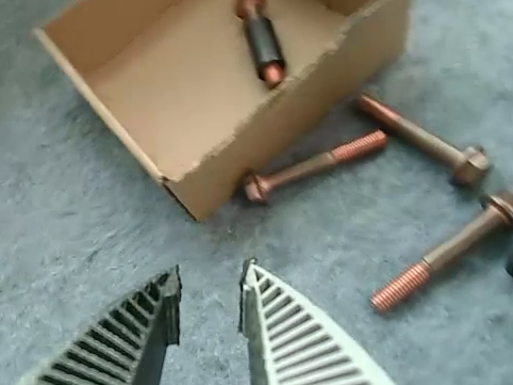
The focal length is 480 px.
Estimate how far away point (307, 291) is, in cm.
22.4
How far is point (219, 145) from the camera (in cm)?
21.6
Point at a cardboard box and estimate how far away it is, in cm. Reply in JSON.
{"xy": [150, 44], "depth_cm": 32.6}
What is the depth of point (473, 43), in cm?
25.0
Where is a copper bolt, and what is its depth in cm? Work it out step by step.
Location: (259, 187)
Edge pixels: (245, 192), (384, 145)
Apparent size = √((384 - 245)² + (192 - 145)²) = 147 px
Physical size ≈ 7.4 cm
Distance from the camera = focal length · physical size / apparent size = 480 · 7.4 / 147 = 24.2 cm
